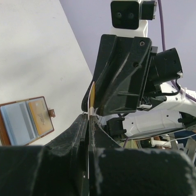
(1) What's the 3D distance the bluish-grey card at x=17, y=123 to the surface at x=162, y=79? No need to be exact.
Solution: 31 cm
(2) Please determine whether the surface at x=57, y=97 is closer to the camera than the bluish-grey card at x=17, y=123. (Y/N)
Solution: N
(3) Camera distance of the surface at x=42, y=44? No need to be exact.
Solution: 50 cm
(4) Does the surface at x=80, y=66 or the surface at x=126, y=116 sit farther from the camera?
Solution: the surface at x=80, y=66
(5) Depth reading at the surface at x=42, y=16? No need to be exact.
Solution: 55 cm
(6) Distance of the surface at x=90, y=99 from camera < 7.7 cm? (Y/N)
Solution: N
(7) How far apart are the surface at x=90, y=99 and the surface at x=126, y=116 in real space, point to point? No need to be exact.
Solution: 47 cm
(8) What's the z-distance of the surface at x=162, y=79 from the camera? No need to be exact.
Solution: 28 cm
